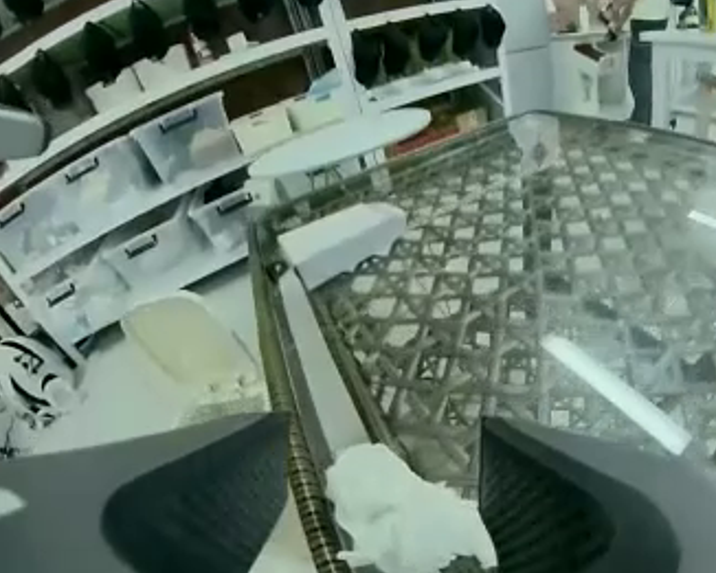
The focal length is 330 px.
Operator: The surface at <152, 275> nearer to the lens than the surface at <534, 117>?
Robot: No.
Operator: So how much further back is the surface at <618, 66> than the surface at <339, 225>, then (meters)? Reply in plain English.
Robot: About 1.63 m further away.
Operator: Camera-to-surface at <372, 25> range (meters)? Reply in plain English.
Robot: I'd say 1.30 m.
Operator: What's the depth of the surface at <651, 209> in this frame (meters)? Reply in plain English.
Robot: Maybe 0.25 m.
